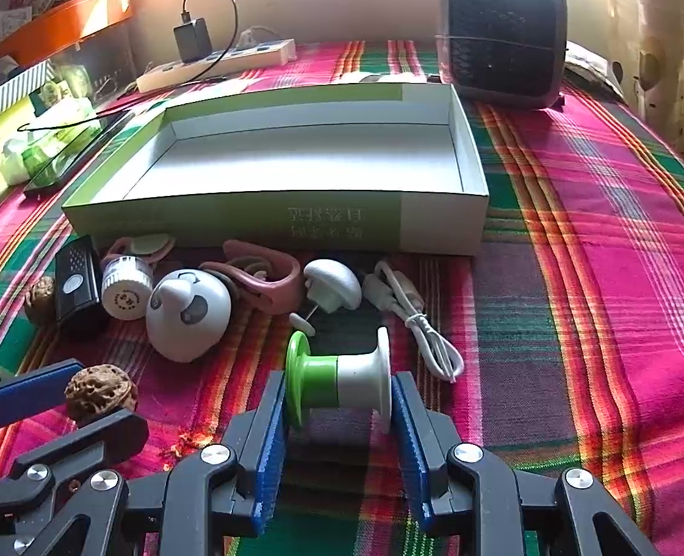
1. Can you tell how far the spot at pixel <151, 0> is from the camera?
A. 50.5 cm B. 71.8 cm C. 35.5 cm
A.
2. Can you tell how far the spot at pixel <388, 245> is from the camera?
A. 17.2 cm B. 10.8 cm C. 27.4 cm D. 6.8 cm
A.
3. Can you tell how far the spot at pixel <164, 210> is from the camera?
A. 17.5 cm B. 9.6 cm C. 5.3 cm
A.
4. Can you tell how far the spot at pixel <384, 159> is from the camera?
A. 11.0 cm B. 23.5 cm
B.
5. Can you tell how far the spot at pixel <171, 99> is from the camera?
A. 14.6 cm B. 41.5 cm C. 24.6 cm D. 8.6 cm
B.
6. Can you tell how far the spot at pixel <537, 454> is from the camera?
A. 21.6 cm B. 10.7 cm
B.
